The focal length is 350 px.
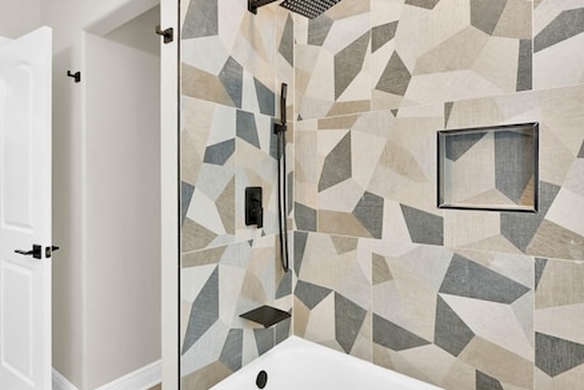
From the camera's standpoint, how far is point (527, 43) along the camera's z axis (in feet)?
4.62

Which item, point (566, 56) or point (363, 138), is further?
point (363, 138)

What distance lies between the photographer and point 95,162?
1.90m

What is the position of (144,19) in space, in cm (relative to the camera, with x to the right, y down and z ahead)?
(-96, -114, 213)

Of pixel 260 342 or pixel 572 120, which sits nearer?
pixel 572 120

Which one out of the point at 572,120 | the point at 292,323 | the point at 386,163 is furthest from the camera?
the point at 292,323

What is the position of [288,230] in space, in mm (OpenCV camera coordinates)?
(-31, 200, 2027)

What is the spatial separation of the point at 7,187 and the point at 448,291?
2.43m

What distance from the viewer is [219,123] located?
5.20ft

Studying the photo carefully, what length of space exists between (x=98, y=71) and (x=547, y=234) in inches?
91.0

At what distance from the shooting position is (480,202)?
1554 millimetres

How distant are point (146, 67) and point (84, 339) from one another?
1.71 metres

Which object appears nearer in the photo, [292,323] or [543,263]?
[543,263]

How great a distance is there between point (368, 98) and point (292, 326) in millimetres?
1354

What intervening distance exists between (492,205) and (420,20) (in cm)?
87

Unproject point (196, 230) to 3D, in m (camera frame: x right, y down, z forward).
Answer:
(-0.43, 0.15, 1.50)

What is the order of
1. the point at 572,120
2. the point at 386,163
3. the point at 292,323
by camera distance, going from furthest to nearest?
1. the point at 292,323
2. the point at 386,163
3. the point at 572,120

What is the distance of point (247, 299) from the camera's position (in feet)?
5.81

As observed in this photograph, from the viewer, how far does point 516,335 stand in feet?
4.86

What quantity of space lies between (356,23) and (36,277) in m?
2.15

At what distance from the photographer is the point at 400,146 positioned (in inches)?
65.9

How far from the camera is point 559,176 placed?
4.54ft

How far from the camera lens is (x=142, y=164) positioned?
2166 mm
